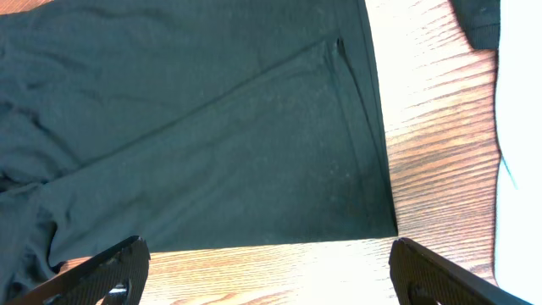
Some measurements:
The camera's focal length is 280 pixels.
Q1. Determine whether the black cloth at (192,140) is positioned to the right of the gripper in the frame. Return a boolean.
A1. False

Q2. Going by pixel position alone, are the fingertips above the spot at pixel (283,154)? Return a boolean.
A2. False.

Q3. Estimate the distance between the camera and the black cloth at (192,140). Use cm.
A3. 29.4 cm from the camera.

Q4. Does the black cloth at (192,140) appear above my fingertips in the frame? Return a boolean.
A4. True.

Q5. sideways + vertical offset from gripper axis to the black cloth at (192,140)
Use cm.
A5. It's 8.2 cm left and 4.0 cm down in the gripper's frame.

